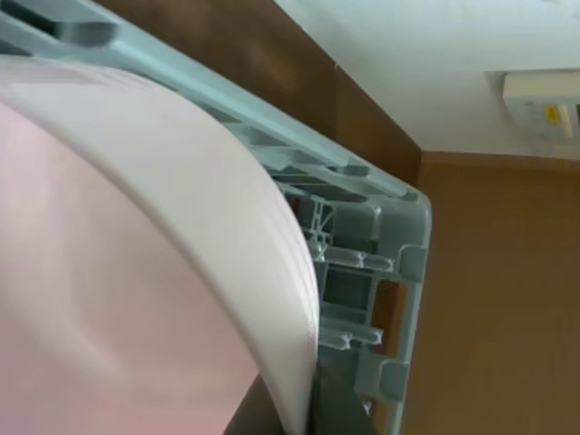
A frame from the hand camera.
Q1. Is it more than 71 millimetres from the camera to the spot at pixel (13, 43)?
A1. Yes.

Q2. Relative to the camera, is the spot at pixel (412, 275) farther off than the spot at pixel (104, 53)?
A2. Yes.

Q3. Tell me which of the spot at pixel (424, 26) and the spot at pixel (534, 329) is more distant from the lens.
A3. spot at pixel (534, 329)

Q4. Based on this photo, what's the distance between the spot at pixel (458, 329) and the spot at pixel (523, 50) (millimeters)?
A4. 373

Q5. Distance from camera to the spot at pixel (458, 329): does it exceed 300 millimetres?
A5. Yes.

